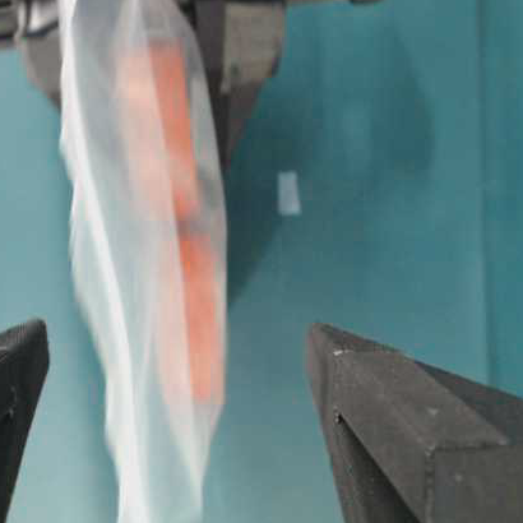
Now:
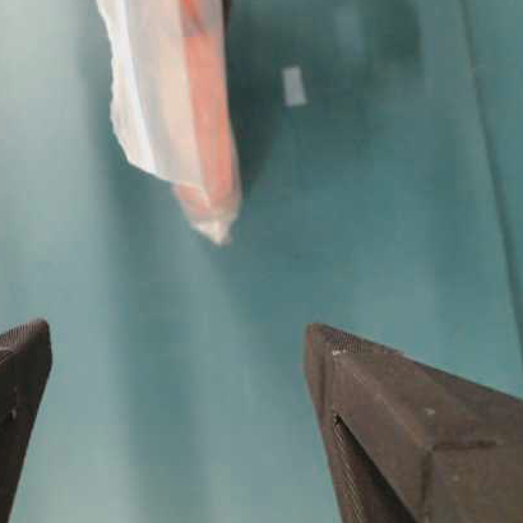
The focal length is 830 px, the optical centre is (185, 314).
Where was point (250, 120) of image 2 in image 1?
[239, 226]
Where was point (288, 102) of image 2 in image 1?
[281, 207]
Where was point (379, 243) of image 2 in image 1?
hidden
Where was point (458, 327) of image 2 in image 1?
hidden
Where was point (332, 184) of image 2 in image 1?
[320, 301]
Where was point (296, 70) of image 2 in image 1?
[293, 175]
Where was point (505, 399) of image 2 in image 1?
on the gripper
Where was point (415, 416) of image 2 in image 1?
on the gripper
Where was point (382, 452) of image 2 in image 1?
on the gripper
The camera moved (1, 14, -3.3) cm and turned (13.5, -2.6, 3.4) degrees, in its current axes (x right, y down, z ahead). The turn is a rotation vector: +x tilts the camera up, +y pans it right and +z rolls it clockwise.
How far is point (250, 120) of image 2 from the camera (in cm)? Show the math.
Same point in image 1: (239, 226)
Lens distortion: small
Without the rotation = (239, 226) rotated by (-13.5, 2.6, -3.4) degrees = (278, 418)
Disparity in y = 418 - 120 = 298 px
Pixels from centre = 418 - 314 = 104 px
Depth = (focal length * move down - pixels from centre * move ahead) / disparity = (830 * 14 - 104 * (-3.3)) / 298 = (11620 - (-343.2)) / 298 = 11963.2 / 298 = 40.1 cm
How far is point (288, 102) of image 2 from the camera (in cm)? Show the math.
Same point in image 1: (281, 207)
Lens distortion: small
Without the rotation = (281, 207) rotated by (-13.5, 2.6, -3.4) degrees = (318, 397)
Disparity in y = 397 - 102 = 295 px
Pixels from centre = 397 - 314 = 83 px
Depth = (focal length * move down - pixels from centre * move ahead) / disparity = (830 * 14 - 83 * (-3.3)) / 295 = (11620 - (-273.9)) / 295 = 11893.9 / 295 = 40.3 cm
